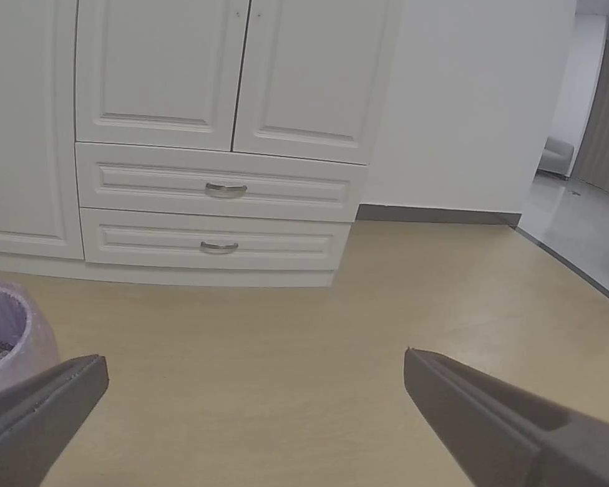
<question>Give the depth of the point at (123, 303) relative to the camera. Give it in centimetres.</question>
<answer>Roughly 83.7 cm</answer>
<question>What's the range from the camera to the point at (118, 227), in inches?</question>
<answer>Roughly 31.4 in</answer>
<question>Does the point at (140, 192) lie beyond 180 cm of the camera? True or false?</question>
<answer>False</answer>
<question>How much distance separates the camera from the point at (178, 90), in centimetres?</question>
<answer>Roughly 66.6 cm</answer>
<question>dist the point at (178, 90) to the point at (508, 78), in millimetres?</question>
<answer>Roughly 1797 mm</answer>
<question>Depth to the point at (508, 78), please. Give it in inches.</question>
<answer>Roughly 61.2 in</answer>
